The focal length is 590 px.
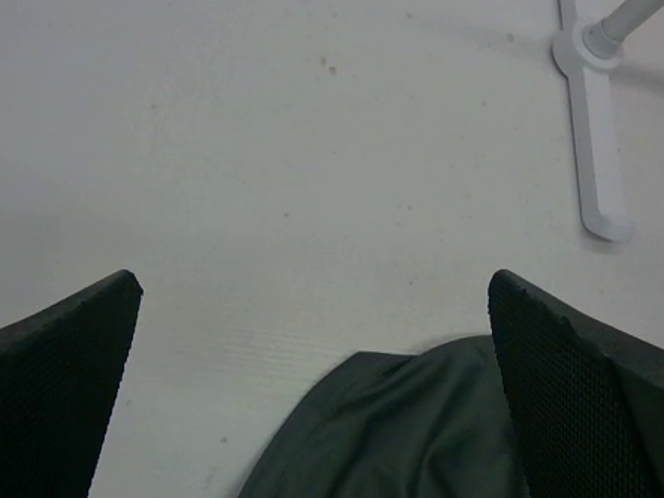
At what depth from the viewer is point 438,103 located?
480 mm

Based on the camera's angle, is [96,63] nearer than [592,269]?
Yes

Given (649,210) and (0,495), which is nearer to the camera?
(0,495)

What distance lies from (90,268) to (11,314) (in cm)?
5.2

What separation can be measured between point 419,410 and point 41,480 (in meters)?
0.304

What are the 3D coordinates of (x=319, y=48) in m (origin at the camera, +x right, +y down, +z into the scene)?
(-0.010, -0.164, 0.468)

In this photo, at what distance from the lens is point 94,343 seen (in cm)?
12.2

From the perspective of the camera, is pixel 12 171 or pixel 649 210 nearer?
pixel 12 171

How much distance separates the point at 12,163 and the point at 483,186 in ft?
1.128

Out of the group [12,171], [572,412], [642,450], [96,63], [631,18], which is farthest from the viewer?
[631,18]

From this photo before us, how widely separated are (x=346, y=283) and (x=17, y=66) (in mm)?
278

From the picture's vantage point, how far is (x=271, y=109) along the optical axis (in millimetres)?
440

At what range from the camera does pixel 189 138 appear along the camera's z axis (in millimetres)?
418

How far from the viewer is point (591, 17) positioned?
0.513 meters

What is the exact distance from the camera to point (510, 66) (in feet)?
1.676

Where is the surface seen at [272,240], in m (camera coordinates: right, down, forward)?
(-0.041, -0.007, 0.410)

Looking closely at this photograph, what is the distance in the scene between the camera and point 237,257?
40.1 centimetres

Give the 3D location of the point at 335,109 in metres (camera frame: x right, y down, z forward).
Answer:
(0.003, -0.110, 0.454)

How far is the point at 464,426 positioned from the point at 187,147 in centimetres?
26.9

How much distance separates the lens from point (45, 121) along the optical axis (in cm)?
39.6

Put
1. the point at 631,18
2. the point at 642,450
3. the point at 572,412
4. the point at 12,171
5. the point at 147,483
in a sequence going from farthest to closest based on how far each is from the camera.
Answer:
the point at 631,18 > the point at 12,171 > the point at 147,483 > the point at 572,412 > the point at 642,450

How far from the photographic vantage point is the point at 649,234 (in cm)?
49.2

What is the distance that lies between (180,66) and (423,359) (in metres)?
0.278
